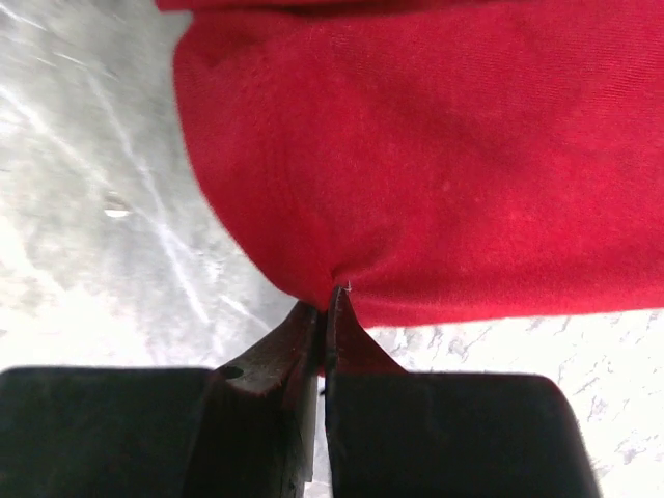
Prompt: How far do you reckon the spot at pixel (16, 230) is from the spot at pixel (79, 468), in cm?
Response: About 15.6 cm, straight-line.

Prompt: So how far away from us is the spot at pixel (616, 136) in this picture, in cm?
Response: Roughly 12.8 cm from the viewpoint.

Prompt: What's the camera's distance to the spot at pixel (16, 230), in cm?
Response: 14.7 cm or so.

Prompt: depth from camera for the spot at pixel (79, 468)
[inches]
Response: Close to 1.2 in.

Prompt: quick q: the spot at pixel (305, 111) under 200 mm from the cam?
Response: Yes.

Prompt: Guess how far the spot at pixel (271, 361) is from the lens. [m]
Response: That's 0.082 m.

